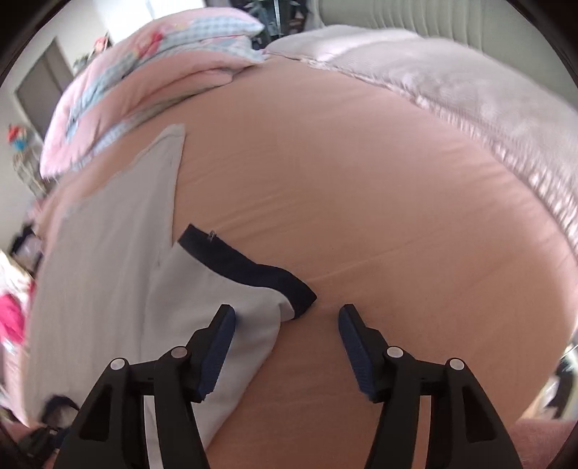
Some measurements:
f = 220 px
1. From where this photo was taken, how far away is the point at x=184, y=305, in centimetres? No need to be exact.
14cm
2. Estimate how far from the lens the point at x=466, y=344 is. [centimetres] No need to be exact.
9cm
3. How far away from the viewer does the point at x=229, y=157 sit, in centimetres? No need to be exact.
23cm
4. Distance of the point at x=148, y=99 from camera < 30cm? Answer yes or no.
no
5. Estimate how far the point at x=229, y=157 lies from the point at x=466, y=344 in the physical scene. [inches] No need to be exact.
11in
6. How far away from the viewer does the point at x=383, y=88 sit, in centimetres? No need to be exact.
27cm
